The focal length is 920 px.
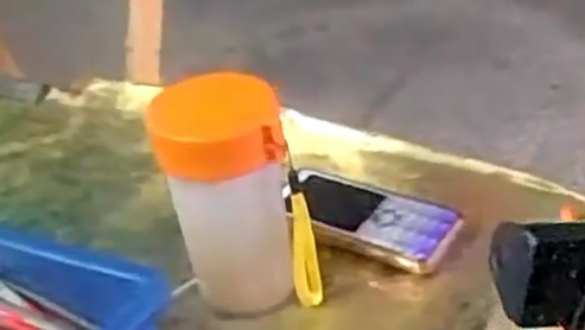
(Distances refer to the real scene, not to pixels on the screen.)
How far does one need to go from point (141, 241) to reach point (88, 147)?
13.3 cm

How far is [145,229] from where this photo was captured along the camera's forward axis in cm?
64.5

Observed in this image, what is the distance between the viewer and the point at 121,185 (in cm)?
69.2

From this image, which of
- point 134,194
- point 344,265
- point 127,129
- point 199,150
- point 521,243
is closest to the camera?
point 521,243

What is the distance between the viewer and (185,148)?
0.476 m

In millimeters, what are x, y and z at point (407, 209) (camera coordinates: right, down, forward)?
(75, 29, 593)

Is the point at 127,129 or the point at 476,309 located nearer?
the point at 476,309

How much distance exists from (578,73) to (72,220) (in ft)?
4.253

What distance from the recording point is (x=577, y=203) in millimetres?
605

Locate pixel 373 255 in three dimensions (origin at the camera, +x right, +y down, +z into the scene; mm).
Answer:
(51, 58, 579)

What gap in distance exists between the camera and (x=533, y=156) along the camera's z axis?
160.7 cm

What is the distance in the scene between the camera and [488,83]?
1779mm

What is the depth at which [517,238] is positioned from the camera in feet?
0.941

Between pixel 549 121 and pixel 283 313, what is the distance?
3.965ft

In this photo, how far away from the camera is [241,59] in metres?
2.164

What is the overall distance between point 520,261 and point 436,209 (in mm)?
307

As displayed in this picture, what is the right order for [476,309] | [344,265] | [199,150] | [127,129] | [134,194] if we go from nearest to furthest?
[199,150]
[476,309]
[344,265]
[134,194]
[127,129]

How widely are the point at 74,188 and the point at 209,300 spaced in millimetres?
195

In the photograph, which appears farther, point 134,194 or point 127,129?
point 127,129

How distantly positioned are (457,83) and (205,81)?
136.5 cm

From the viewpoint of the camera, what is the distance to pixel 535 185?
24.52 inches

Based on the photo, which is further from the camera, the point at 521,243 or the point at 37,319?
the point at 37,319

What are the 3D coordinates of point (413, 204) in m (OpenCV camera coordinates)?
(0.079, 0.026, 0.598)
